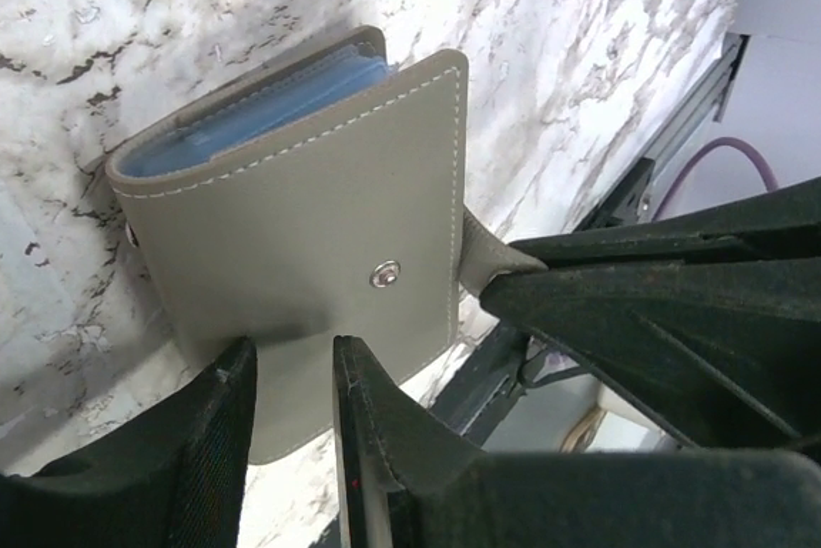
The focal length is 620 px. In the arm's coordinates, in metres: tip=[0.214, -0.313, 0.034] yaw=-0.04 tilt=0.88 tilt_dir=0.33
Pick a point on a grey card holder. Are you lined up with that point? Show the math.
Grey card holder: at (290, 186)
Going straight down, the gripper lands at: (287, 345)
Offset right in the image: about -0.003 m
Offset up in the image: about 0.045 m
Image right, in the arm's axes = (cos(yaw), sin(yaw)) = (cos(-0.04), sin(-0.04)) = (0.999, -0.040)
Image up, in the arm's axes = (-sin(yaw), cos(yaw)) = (0.040, 0.999)
Move = offset right * image right + offset up * image up = -0.003 * (0.999, -0.040) + 0.045 * (0.040, 0.999) = (-0.001, 0.045) m
Target = tip + move = (0.214, -0.313) + (-0.001, 0.045) = (0.213, -0.268) m
Length of the move = sqrt((-0.001)^2 + 0.045^2) = 0.045 m
Lined up (within 0.02 m)? 0.045 >= 0.02, so no
